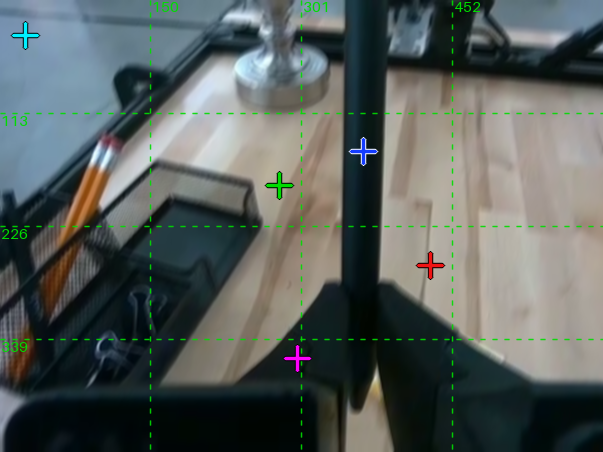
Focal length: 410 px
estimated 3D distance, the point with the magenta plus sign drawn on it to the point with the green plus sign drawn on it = 367 mm
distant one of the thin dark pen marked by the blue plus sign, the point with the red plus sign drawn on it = the point with the red plus sign drawn on it
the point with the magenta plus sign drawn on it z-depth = 65 mm
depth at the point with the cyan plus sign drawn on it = 3417 mm
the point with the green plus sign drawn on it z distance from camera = 426 mm
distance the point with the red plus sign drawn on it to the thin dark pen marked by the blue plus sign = 267 mm
